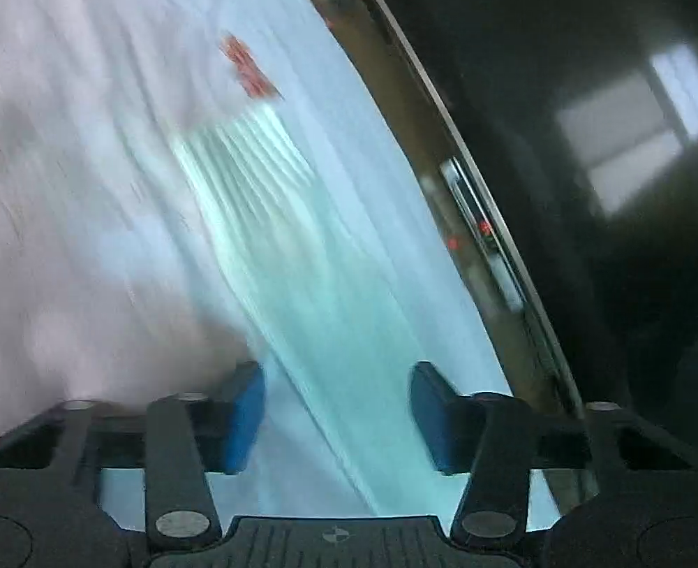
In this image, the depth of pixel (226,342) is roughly 13.9 cm.
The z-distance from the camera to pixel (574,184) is 75.5 cm.
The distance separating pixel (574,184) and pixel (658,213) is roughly 14.6 cm.
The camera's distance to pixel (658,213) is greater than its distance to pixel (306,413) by 54.7 cm.
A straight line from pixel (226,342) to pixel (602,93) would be 77.3 cm long.
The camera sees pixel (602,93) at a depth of 70.6 cm.
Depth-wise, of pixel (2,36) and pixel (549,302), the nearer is pixel (2,36).
